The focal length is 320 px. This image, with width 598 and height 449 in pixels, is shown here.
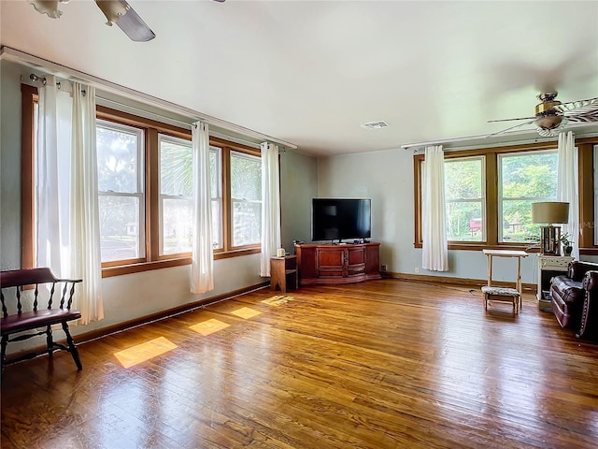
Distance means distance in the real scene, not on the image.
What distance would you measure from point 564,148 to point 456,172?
5.12 feet

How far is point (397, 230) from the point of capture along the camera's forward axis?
21.1 ft

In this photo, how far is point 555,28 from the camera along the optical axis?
2.25 metres

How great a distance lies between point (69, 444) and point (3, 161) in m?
2.30

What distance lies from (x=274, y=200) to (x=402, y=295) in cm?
264

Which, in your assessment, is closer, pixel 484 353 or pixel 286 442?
pixel 286 442

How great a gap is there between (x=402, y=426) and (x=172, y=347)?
2166mm

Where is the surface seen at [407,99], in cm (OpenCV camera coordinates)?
(126, -144, 365)

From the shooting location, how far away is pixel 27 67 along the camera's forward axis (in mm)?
2783

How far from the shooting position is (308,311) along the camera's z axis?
416 centimetres

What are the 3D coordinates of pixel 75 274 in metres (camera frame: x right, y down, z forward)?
(-2.08, 0.46, 2.94)

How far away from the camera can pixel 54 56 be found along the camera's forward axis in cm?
262

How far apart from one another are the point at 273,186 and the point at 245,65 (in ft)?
9.48

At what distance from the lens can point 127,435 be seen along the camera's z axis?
5.87 ft

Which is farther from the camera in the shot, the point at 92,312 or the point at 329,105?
the point at 329,105

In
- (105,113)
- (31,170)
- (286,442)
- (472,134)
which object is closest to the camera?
(286,442)

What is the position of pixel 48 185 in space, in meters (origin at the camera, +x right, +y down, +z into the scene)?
(-2.23, -0.34, 2.81)

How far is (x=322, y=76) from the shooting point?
3.01 meters

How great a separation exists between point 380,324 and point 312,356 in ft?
3.89

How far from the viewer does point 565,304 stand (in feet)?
11.1

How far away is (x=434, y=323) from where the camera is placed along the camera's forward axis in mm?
3670

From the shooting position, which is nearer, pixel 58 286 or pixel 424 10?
pixel 424 10

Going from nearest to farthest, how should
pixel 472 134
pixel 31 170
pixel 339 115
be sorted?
pixel 31 170
pixel 339 115
pixel 472 134
